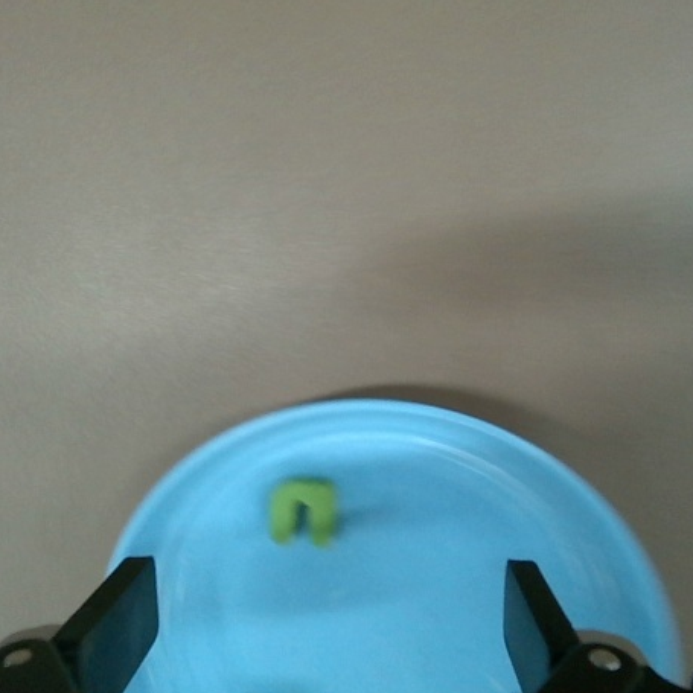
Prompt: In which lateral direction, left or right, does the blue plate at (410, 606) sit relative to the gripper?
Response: right

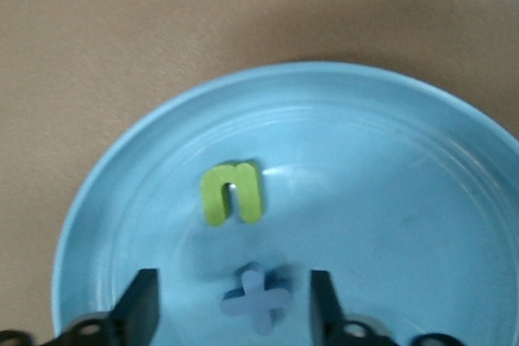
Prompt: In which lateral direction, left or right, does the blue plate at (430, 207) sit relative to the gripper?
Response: right

